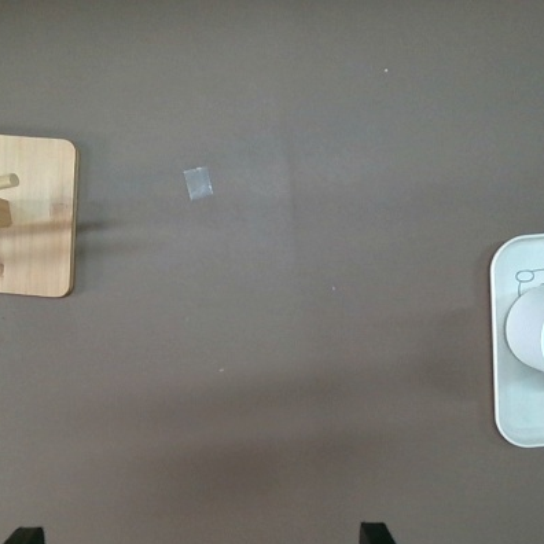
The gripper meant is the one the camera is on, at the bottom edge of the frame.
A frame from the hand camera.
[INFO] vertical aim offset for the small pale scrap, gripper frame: 18.1 cm up
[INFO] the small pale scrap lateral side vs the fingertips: left
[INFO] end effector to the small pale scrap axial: 39.6 cm
